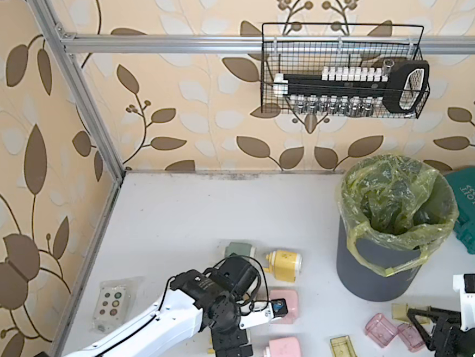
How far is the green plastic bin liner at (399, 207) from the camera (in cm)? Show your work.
True size ≈ 24.0 cm
Opposite edges: (378, 154), (420, 260)
Apparent size = sqrt((420 - 378)^2 + (260 - 154)^2) = 114 px
Focal length ≈ 400 px
Depth = focal length * true size / apparent size = 400 * 24.0 / 114 = 84.2 cm
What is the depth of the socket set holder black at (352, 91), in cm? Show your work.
True size ≈ 11.3 cm
Opposite edges: (351, 66), (353, 116)
Apparent size = sqrt((353 - 351)^2 + (116 - 66)^2) = 50 px
Depth = focal length * true size / apparent size = 400 * 11.3 / 50 = 90.4 cm
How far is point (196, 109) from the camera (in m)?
1.089
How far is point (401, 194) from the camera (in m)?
0.825
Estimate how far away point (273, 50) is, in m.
0.931
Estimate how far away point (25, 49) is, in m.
0.848
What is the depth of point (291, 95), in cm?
86.3
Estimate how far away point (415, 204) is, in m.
0.831
